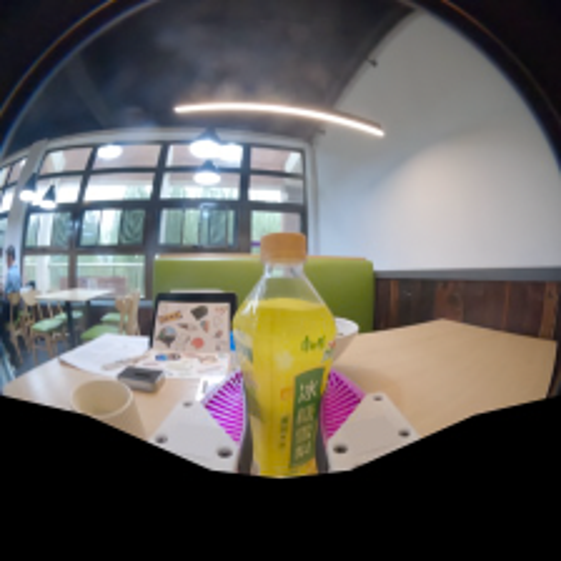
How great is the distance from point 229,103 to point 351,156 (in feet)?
5.300

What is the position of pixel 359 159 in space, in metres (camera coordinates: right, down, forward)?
(0.791, -1.228, 1.891)

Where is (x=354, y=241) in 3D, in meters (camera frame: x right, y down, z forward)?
(0.746, -0.387, 2.148)

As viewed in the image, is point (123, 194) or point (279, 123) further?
point (279, 123)

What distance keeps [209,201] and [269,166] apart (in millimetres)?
1156

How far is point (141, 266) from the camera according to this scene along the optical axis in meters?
2.684

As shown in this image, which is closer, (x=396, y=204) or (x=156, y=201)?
(x=396, y=204)

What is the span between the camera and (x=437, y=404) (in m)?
0.227

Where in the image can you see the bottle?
(284, 364)

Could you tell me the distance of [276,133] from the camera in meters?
3.137

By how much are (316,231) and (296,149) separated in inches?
60.91

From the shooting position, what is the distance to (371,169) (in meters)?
1.705

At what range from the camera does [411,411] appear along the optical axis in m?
0.231

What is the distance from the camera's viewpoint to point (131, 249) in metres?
2.601

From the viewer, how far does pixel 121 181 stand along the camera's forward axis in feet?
7.864

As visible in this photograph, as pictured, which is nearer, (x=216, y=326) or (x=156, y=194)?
(x=216, y=326)

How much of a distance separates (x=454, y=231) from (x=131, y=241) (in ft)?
11.790

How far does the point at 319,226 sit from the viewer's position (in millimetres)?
3116
